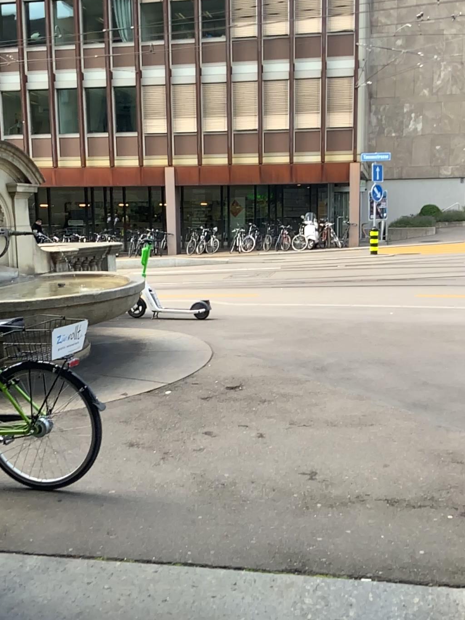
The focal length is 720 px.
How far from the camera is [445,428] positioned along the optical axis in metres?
4.77

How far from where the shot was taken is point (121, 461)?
14.0 feet

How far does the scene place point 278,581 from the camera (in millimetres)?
2877

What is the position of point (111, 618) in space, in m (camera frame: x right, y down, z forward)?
(-0.44, 1.11, 2.63)

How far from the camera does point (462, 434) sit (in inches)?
182

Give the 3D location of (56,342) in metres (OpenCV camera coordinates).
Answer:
(-0.90, 0.17, 3.75)

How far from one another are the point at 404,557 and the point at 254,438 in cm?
174

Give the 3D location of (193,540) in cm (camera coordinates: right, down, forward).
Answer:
(-18, 103, 325)

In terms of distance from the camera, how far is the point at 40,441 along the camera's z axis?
4.58m

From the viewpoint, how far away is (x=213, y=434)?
4.75m

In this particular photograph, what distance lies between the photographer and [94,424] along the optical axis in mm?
3961

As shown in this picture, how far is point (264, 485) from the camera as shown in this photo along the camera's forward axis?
12.7 feet

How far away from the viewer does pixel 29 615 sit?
267 cm

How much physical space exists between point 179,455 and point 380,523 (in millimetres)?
1434
